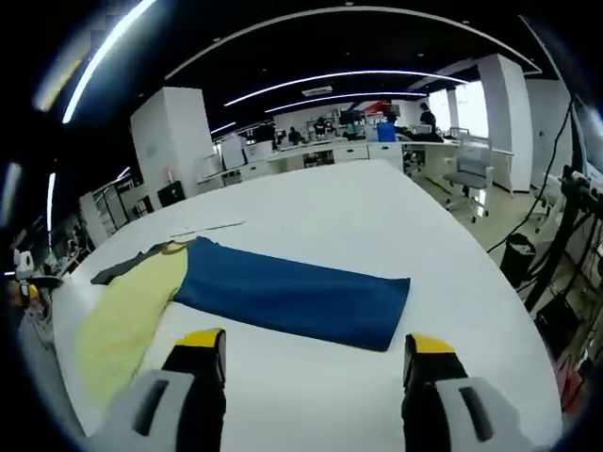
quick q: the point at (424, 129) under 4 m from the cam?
yes
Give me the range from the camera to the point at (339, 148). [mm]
From the viewpoint of this photo, the point at (339, 148) is 2046 mm away.
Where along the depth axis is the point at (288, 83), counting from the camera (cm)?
From the viewpoint of this photo, the point at (288, 83) is 365.6 cm away.
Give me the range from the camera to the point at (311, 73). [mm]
The distance from the camera to the point at (311, 73) is 3511 mm.
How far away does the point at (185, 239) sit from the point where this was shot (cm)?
The camera sees the point at (185, 239) at a depth of 47.4 cm.
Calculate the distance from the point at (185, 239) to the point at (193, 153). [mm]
Going straight from the point at (185, 239) to the point at (193, 153) covers 2830 mm.
